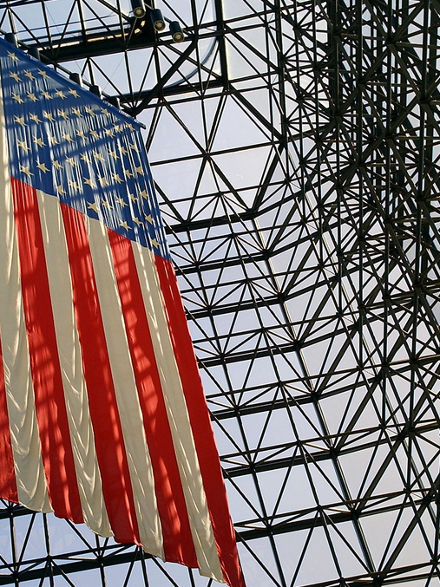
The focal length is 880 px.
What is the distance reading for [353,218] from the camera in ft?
67.3

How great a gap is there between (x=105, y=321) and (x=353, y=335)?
10.6m

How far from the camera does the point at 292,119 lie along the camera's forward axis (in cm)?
2491

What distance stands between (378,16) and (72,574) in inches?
575

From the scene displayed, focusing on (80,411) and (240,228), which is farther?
(240,228)

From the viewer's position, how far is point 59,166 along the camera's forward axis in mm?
14741

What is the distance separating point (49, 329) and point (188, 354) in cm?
302

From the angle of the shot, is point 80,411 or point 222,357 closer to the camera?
point 80,411

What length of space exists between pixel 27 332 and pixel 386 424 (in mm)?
11241

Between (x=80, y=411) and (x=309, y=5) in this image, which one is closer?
(x=80, y=411)

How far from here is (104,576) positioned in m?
21.4

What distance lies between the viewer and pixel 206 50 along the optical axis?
81.3 ft

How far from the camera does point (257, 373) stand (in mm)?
24459

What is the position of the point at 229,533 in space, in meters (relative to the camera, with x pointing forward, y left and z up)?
(12.81, -0.14, -3.53)

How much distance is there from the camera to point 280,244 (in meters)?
26.3

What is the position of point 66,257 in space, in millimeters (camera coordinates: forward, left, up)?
(13603, 2375, 563)

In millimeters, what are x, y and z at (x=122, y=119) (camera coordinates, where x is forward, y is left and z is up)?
(17454, 1908, 3403)

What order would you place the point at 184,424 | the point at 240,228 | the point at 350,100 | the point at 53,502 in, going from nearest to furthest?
the point at 53,502, the point at 184,424, the point at 350,100, the point at 240,228

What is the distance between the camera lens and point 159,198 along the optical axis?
1043 inches

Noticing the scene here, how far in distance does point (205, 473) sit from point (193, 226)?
14.2 meters

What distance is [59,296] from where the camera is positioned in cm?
1299

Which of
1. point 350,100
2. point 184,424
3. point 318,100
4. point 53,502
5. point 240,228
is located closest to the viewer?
point 53,502

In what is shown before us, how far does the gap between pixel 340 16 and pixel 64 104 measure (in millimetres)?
6281
